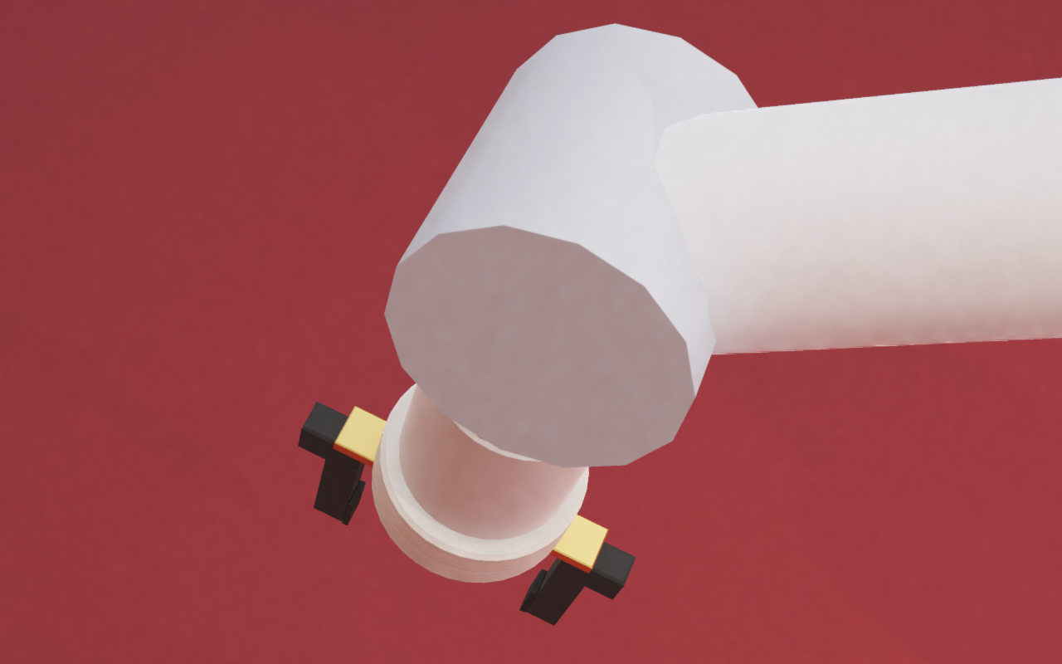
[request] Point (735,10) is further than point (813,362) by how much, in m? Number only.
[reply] 0.240
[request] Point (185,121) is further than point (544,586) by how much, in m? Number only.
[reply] 0.397
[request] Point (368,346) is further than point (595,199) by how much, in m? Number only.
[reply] 0.485
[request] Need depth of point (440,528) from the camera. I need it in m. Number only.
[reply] 0.505
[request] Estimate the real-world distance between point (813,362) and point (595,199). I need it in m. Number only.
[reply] 0.504
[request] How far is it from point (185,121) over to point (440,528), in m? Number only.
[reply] 0.541
